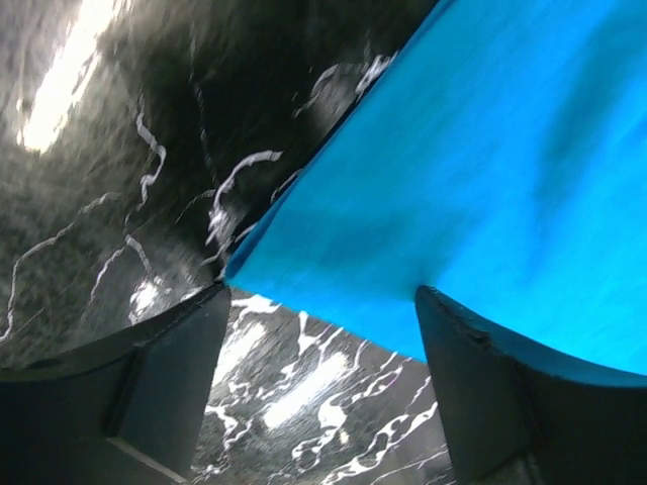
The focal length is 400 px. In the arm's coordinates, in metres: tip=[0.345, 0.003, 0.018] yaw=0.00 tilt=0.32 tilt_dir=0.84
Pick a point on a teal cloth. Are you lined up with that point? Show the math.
Teal cloth: pixel (483, 177)
Where the gripper would land: (318, 291)
Offset right in the picture: about 0.059 m
Offset up in the picture: about 0.042 m
Picture right, in the arm's axes = (cos(yaw), sin(yaw)) = (cos(0.00), sin(0.00)) = (1.000, 0.000)
Picture up, in the arm's axes = (-sin(yaw), cos(yaw)) = (0.000, 1.000)
Move = offset right * picture right + offset up * picture up = 0.059 * (1.000, 0.000) + 0.042 * (0.000, 1.000) = (0.059, 0.042) m
Target = tip + move = (0.345, 0.003) + (0.059, 0.042) = (0.404, 0.045) m
Length of the move = sqrt(0.059^2 + 0.042^2) = 0.072 m
Lined up (within 0.02 m)? 0.072 >= 0.02, so no
